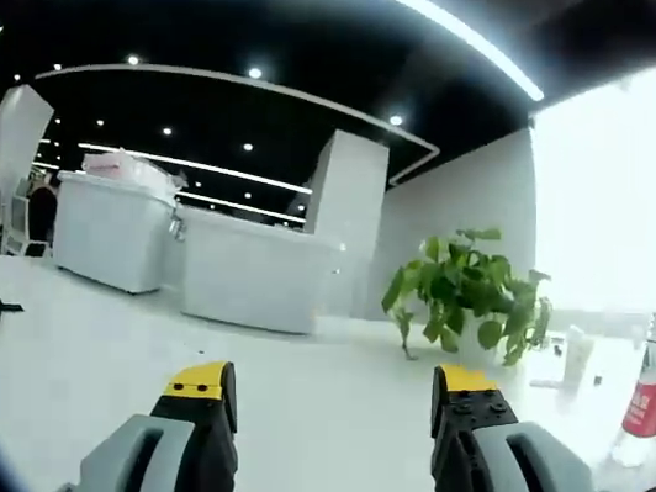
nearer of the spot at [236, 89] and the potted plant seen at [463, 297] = potted plant seen at [463, 297]
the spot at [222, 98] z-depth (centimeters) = 288
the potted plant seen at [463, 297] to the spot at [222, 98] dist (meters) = 3.60
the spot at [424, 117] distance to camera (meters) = 2.56
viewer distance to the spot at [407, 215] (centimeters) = 370
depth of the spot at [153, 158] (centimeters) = 429
